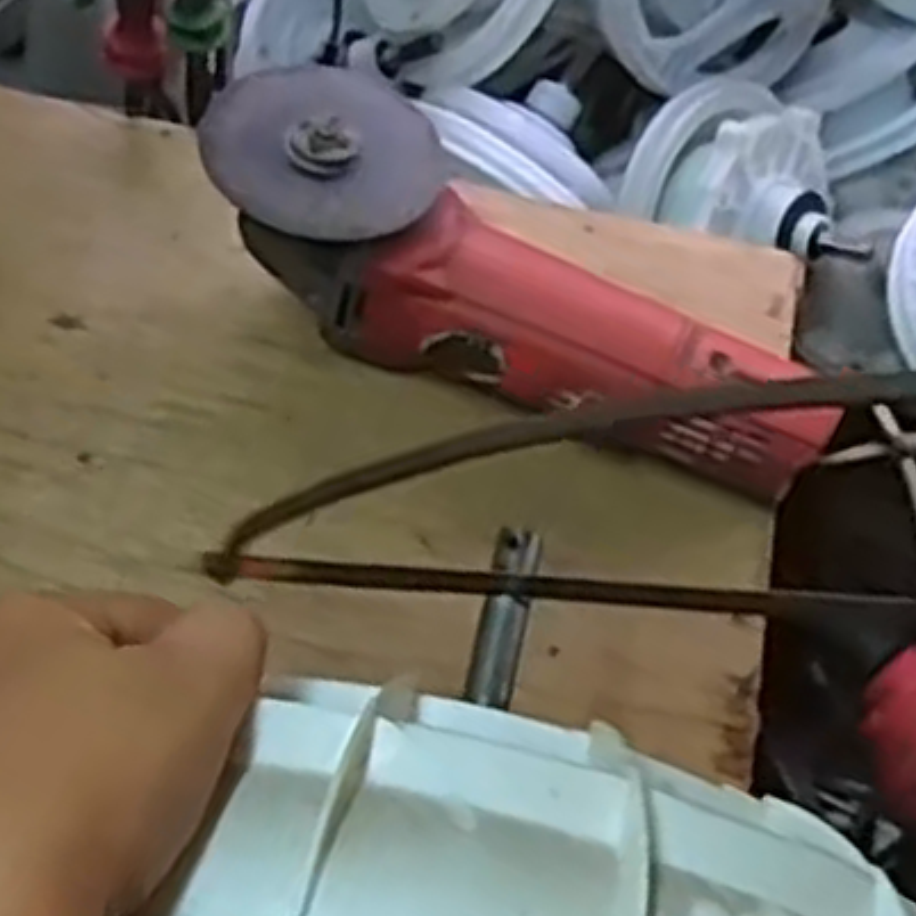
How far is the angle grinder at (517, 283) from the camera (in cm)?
62.9
